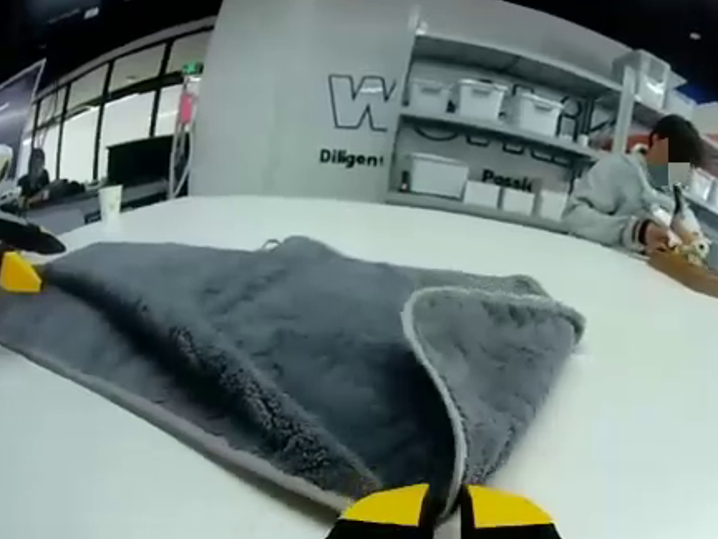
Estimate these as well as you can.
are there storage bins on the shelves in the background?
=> yes, there are several white bins on the shelves.
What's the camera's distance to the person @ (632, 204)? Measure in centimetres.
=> 101.2 centimetres or so.
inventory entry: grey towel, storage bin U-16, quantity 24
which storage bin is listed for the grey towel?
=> the grey towel is listed under storage bin U-16.
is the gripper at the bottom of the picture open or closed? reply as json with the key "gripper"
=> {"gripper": "closed"}
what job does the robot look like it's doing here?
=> it seems to be folding or spreading out a grey towel on a white table.
